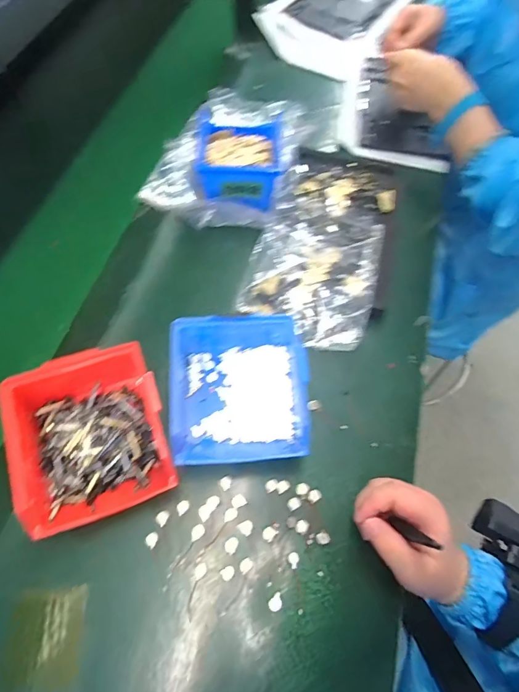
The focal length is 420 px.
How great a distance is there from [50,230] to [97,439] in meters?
0.268

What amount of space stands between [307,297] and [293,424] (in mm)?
151

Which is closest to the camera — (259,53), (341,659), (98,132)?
(341,659)

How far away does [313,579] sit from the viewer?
1.193 feet

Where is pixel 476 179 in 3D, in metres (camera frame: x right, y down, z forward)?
(0.274, -0.209, 0.531)

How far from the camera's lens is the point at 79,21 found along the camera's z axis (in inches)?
30.23

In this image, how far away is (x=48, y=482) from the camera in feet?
1.278

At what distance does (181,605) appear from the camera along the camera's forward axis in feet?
1.163

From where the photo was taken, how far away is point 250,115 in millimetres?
643

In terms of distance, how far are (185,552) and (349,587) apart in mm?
146

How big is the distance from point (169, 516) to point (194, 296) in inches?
10.09

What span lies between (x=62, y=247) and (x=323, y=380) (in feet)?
1.126

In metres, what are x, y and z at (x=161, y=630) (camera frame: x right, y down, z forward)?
(-0.081, 0.233, 0.347)

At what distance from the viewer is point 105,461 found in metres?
0.391

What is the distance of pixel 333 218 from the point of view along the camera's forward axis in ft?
1.754

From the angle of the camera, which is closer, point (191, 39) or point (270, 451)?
point (270, 451)

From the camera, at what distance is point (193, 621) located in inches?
13.74

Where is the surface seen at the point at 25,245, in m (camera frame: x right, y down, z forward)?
(-0.270, -0.116, 0.487)

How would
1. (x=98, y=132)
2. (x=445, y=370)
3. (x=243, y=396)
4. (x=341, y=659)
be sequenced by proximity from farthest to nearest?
(x=445, y=370) > (x=98, y=132) > (x=243, y=396) > (x=341, y=659)

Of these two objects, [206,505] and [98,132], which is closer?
[206,505]

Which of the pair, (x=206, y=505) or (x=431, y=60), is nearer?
(x=206, y=505)

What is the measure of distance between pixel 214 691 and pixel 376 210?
0.536m

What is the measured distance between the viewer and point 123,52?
32.05 inches
